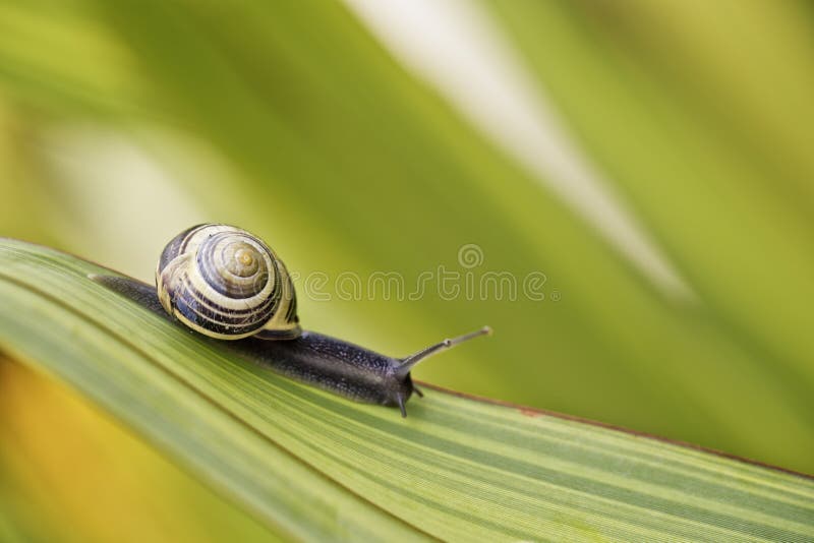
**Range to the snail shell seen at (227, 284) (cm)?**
10.4 cm from the camera.

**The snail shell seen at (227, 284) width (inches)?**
0.8 in or so.

